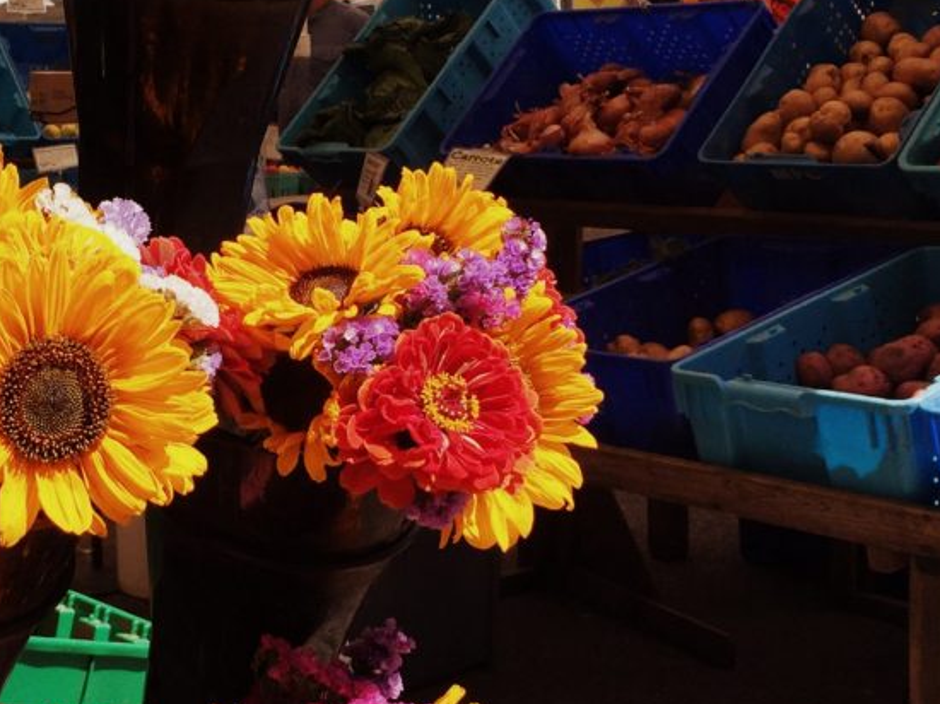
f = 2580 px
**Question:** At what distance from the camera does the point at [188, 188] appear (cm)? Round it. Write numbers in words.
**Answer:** one hundred forty-five centimetres

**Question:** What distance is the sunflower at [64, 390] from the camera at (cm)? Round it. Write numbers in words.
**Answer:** one hundred seventeen centimetres

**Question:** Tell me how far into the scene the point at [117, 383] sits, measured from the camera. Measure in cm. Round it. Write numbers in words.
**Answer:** one hundred eighteen centimetres

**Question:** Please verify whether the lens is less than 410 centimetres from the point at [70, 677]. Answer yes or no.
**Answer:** yes

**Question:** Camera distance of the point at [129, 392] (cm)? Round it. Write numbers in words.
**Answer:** one hundred seventeen centimetres

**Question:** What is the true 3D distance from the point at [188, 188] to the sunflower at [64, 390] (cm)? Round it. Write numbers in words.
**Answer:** thirty-one centimetres

